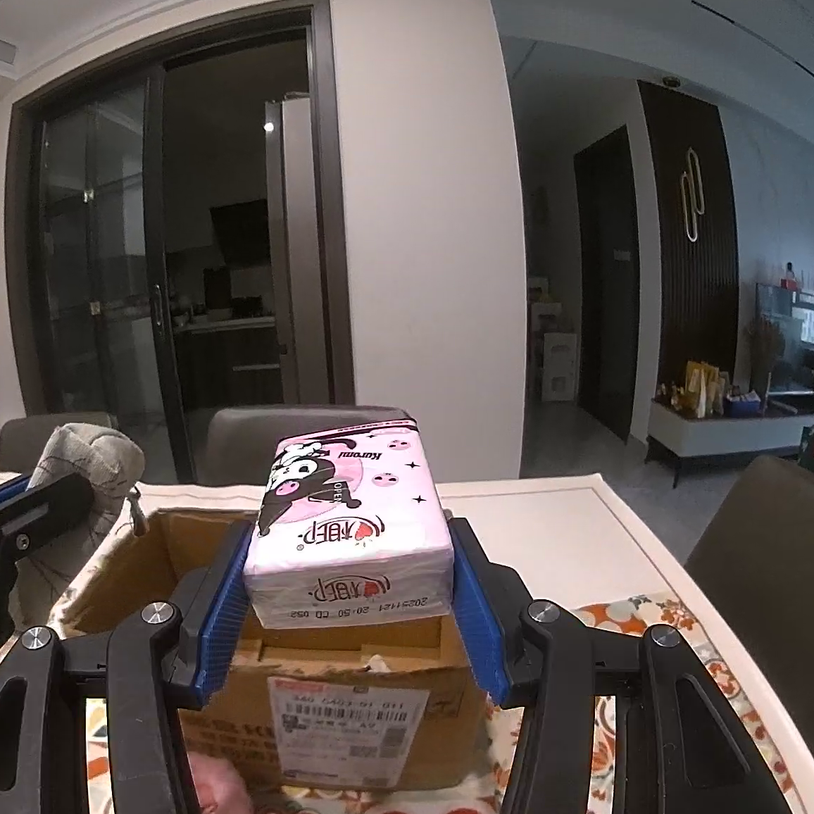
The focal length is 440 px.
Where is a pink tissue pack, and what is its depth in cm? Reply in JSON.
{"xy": [351, 543], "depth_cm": 10.2}
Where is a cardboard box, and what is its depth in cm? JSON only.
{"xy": [403, 655], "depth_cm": 32.1}
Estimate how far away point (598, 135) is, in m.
2.189
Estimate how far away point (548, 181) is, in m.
3.001
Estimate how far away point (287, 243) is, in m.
1.542
